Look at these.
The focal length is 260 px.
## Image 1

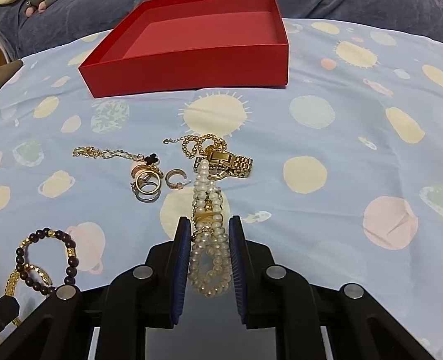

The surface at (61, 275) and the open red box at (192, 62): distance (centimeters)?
roughly 23.1 centimeters

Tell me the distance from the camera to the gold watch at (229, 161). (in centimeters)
roughly 20.0 centimeters

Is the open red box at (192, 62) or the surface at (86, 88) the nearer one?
the open red box at (192, 62)

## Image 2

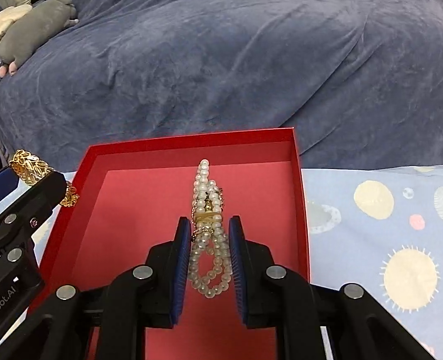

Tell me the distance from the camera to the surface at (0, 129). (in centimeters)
roughly 82.3 centimeters

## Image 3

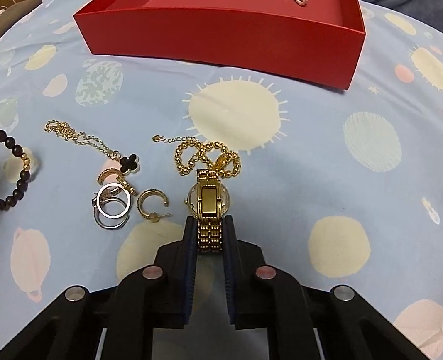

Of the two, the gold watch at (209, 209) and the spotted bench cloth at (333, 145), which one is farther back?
the spotted bench cloth

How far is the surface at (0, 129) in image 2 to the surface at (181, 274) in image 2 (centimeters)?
roughly 126.2 centimeters

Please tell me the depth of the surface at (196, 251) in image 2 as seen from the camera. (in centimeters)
roughly 11.9 centimeters

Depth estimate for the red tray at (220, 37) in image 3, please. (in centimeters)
roughly 15.8 centimeters

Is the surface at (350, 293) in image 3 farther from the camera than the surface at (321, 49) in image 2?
no

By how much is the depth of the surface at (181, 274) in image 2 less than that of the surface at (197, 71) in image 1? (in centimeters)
16.5 centimeters

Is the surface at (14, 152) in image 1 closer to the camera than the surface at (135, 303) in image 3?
no

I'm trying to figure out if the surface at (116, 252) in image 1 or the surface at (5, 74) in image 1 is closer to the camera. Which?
the surface at (116, 252) in image 1

